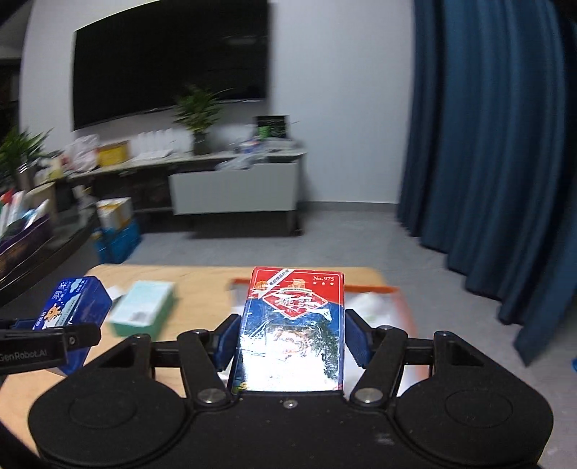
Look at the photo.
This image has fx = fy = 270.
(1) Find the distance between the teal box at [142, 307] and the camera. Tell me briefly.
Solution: Looks like 335 millimetres.
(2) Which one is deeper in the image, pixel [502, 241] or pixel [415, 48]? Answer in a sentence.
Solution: It's pixel [415, 48].
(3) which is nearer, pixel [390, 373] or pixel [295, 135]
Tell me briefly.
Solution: Pixel [390, 373], it seems.
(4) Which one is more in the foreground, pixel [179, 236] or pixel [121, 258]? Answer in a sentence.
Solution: Pixel [121, 258] sits closer.
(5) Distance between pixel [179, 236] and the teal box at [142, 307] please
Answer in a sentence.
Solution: My estimate is 1239 millimetres.
